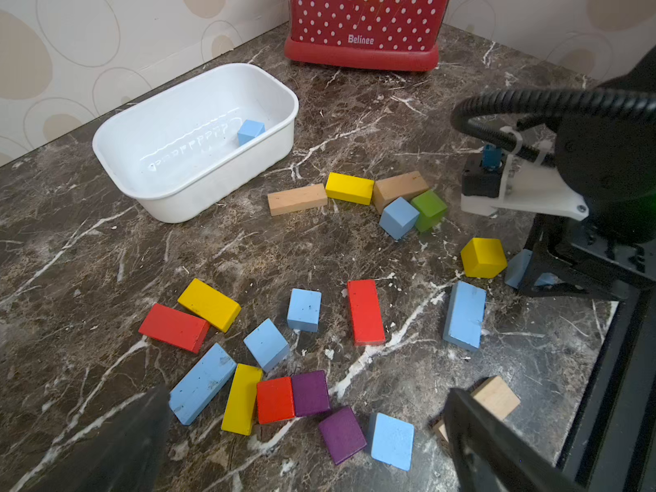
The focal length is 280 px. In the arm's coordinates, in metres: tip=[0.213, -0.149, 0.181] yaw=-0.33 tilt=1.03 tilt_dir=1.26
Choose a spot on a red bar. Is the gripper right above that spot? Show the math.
Red bar: pixel (363, 298)
Spot straight below the gripper: (314, 418)
Offset right in the picture ≈ 0.052 m
Offset up in the picture ≈ 0.100 m
Picture right, in the arm's axes = (cos(yaw), sin(yaw)) = (cos(-0.33), sin(-0.33)) = (0.946, -0.324)
Picture up, in the arm's axes = (-sin(yaw), cos(yaw)) = (0.324, 0.946)
Move = offset right * picture right + offset up * picture up = 0.052 * (0.946, -0.324) + 0.100 * (0.324, 0.946) = (0.082, 0.078) m
Goal = tip + move = (0.213, -0.149) + (0.082, 0.078) = (0.295, -0.071) m
Distance to move = sqrt(0.082^2 + 0.078^2) = 0.113 m
Lined up (within 0.02 m)? 0.113 >= 0.02, so no
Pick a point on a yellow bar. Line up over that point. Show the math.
Yellow bar: pixel (238, 417)
Spot straight below the gripper: (314, 418)
Offset right in the picture ≈ -0.065 m
Offset up in the picture ≈ 0.001 m
Picture right, in the arm's axes = (cos(yaw), sin(yaw)) = (cos(-0.33), sin(-0.33)) = (0.946, -0.324)
Picture up, in the arm's axes = (-sin(yaw), cos(yaw)) = (0.324, 0.946)
Move = offset right * picture right + offset up * picture up = -0.065 * (0.946, -0.324) + 0.001 * (0.324, 0.946) = (-0.061, 0.022) m
Goal = tip + move = (0.213, -0.149) + (-0.061, 0.022) = (0.152, -0.127) m
Distance to move = sqrt((-0.061)^2 + 0.022^2) = 0.065 m
Lined up already (within 0.02 m)? 0.065 >= 0.02, so no
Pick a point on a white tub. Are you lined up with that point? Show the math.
White tub: pixel (169, 152)
Spot straight below the gripper: (314, 418)
Offset right in the picture ≈ -0.210 m
Offset up in the picture ≈ 0.321 m
Picture right, in the arm's axes = (cos(yaw), sin(yaw)) = (cos(-0.33), sin(-0.33)) = (0.946, -0.324)
Picture up, in the arm's axes = (-sin(yaw), cos(yaw)) = (0.324, 0.946)
Move = offset right * picture right + offset up * picture up = -0.210 * (0.946, -0.324) + 0.321 * (0.324, 0.946) = (-0.095, 0.372) m
Goal = tip + move = (0.213, -0.149) + (-0.095, 0.372) = (0.118, 0.223) m
Distance to move = sqrt((-0.095)^2 + 0.372^2) = 0.384 m
Lined up (within 0.02 m)? 0.384 >= 0.02, so no
